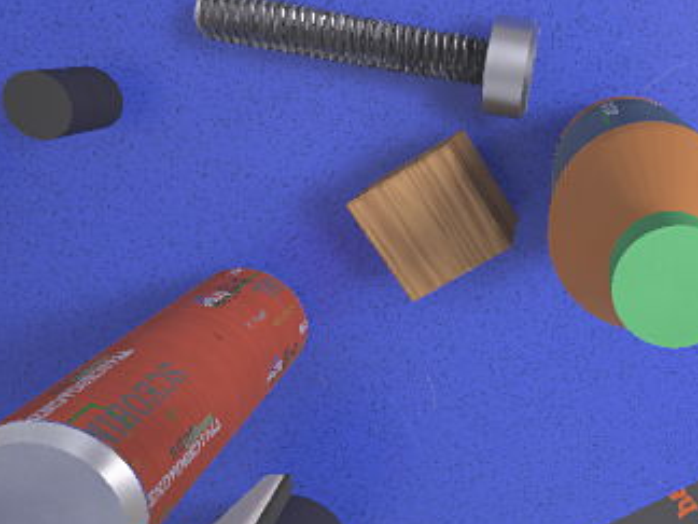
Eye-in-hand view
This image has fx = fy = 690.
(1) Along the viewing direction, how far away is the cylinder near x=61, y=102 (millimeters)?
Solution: roughly 301 millimetres
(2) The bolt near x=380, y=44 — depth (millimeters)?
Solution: roughly 261 millimetres
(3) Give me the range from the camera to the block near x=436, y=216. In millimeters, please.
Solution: roughly 257 millimetres
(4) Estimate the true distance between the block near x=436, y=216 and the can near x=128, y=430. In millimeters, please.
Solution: roughly 116 millimetres
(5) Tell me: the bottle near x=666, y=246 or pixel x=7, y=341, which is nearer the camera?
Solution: the bottle near x=666, y=246
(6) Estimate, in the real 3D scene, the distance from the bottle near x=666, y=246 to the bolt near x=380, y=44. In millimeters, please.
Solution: roughly 155 millimetres
